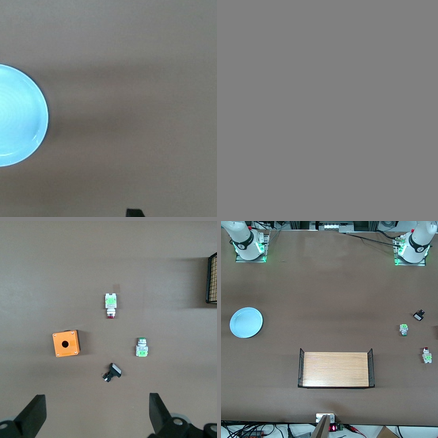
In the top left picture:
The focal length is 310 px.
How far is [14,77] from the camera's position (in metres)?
0.500

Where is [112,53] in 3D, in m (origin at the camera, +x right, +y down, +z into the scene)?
(0.006, -0.093, 0.526)

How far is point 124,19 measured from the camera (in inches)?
20.21

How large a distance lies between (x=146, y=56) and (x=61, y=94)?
16.0cm

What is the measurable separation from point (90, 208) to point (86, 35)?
33.0 cm

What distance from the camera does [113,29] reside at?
515 millimetres

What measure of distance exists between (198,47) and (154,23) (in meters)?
0.088

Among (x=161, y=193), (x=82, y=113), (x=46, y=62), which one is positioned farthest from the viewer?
(x=161, y=193)

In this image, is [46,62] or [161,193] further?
[161,193]

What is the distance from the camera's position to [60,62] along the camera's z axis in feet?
1.690

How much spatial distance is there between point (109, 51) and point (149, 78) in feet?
0.281

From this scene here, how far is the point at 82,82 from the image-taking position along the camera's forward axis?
0.531 meters

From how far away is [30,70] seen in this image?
51.1 centimetres

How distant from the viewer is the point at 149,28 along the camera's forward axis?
525 mm

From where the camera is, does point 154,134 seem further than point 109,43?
Yes

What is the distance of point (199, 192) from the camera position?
0.631 metres

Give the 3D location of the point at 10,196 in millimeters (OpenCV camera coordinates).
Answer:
(-188, 168, 568)

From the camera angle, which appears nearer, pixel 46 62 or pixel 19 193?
pixel 46 62

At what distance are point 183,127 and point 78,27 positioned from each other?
26.3 centimetres

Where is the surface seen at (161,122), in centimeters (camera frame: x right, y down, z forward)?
(9.4, 2.5, 57.6)

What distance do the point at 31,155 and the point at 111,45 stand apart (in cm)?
24.4

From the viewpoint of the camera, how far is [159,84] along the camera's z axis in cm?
55.5

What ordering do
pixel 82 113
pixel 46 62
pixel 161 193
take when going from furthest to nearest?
pixel 161 193
pixel 82 113
pixel 46 62
